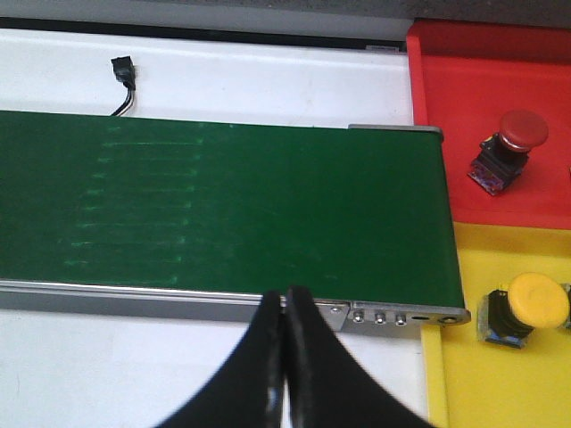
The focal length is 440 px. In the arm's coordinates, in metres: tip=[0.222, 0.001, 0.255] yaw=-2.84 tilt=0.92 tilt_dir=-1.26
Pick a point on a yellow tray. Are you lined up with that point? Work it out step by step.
Yellow tray: pixel (483, 383)
Where the gripper would land if lowered vertically: (298, 426)
Gap right in the picture: about 0.138 m
Gap up in the picture: about 0.027 m
Picture right, in the arm's axes = (cos(yaw), sin(yaw)) = (cos(-2.84), sin(-2.84)) = (-0.955, -0.297)
Picture up, in the arm's axes = (-sin(yaw), cos(yaw)) = (0.297, -0.955)
Move = gap right * picture right + gap up * picture up = 0.138 * (-0.955, -0.297) + 0.027 * (0.297, -0.955) = (-0.124, -0.067) m
Goal = tip + move = (0.222, 0.001) + (-0.124, -0.067) = (0.098, -0.066) m
Distance to move = sqrt((-0.124)^2 + (-0.067)^2) = 0.141 m
Lined up (within 0.02 m)? 0.141 >= 0.02, so no
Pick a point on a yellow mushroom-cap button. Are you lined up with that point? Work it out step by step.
Yellow mushroom-cap button: pixel (538, 300)
Where the gripper would land if lowered vertically: (298, 426)
Gap right in the picture: about 0.157 m
Gap up in the picture: about 0.064 m
Picture right, in the arm's axes = (cos(yaw), sin(yaw)) = (cos(-2.84), sin(-2.84)) = (-0.955, -0.297)
Picture up, in the arm's axes = (-sin(yaw), cos(yaw)) = (0.297, -0.955)
Move = gap right * picture right + gap up * picture up = 0.157 * (-0.955, -0.297) + 0.064 * (0.297, -0.955) = (-0.131, -0.108) m
Goal = tip + move = (0.222, 0.001) + (-0.131, -0.108) = (0.091, -0.107) m
Distance to move = sqrt((-0.131)^2 + (-0.108)^2) = 0.170 m
Lined up (within 0.02 m)? 0.170 >= 0.02, so no
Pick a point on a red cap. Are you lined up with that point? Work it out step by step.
Red cap: pixel (524, 131)
Where the gripper would land if lowered vertically: (298, 426)
Gap right in the picture: about 0.185 m
Gap up in the picture: about 0.201 m
Picture right, in the arm's axes = (cos(yaw), sin(yaw)) = (cos(-2.84), sin(-2.84)) = (-0.955, -0.297)
Picture up, in the arm's axes = (-sin(yaw), cos(yaw)) = (0.297, -0.955)
Move = gap right * picture right + gap up * picture up = 0.185 * (-0.955, -0.297) + 0.201 * (0.297, -0.955) = (-0.117, -0.247) m
Goal = tip + move = (0.222, 0.001) + (-0.117, -0.247) = (0.105, -0.246) m
Distance to move = sqrt((-0.117)^2 + (-0.247)^2) = 0.273 m
Lined up (within 0.02 m)? 0.273 >= 0.02, so no
